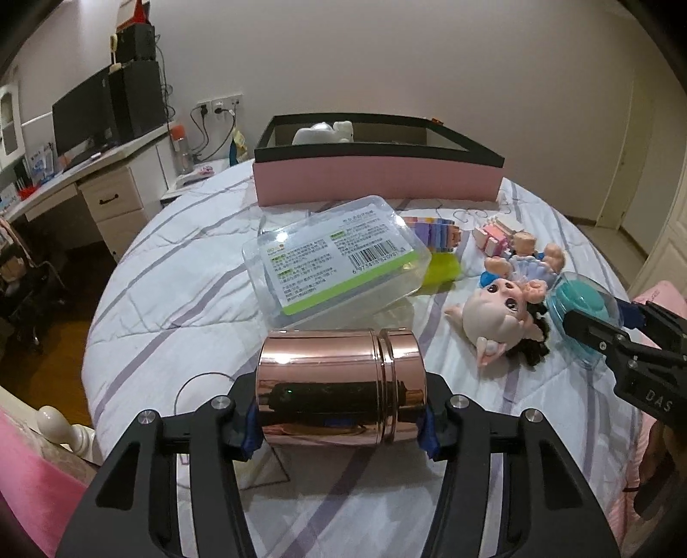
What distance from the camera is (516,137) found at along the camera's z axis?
4.131ft

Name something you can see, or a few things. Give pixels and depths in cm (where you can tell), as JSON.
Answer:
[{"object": "clear plastic box", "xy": [335, 262]}, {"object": "pink storage box", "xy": [378, 183], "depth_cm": 24.6}, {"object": "bed", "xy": [180, 283], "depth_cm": 16.3}]

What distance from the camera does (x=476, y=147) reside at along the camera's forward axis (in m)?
0.284

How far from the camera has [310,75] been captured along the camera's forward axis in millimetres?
975

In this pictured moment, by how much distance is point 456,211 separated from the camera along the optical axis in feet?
0.796

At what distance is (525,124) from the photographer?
3.899 feet

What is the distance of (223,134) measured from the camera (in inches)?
43.18

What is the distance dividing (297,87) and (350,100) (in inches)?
10.59

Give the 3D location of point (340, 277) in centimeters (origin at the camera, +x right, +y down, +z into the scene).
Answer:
(0.2, -0.2, 11.6)

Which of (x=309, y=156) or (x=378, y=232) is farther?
(x=309, y=156)

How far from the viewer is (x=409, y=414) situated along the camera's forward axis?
0.248 ft

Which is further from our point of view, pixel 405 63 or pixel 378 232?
pixel 405 63

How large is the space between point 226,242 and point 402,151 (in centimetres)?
18.0

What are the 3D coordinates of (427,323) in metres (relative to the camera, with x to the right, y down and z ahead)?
(0.051, 0.023, 0.144)

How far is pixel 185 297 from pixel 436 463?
170 mm

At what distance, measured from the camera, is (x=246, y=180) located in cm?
29.8

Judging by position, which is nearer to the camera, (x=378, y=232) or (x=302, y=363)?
(x=302, y=363)

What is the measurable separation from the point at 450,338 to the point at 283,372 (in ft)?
0.321
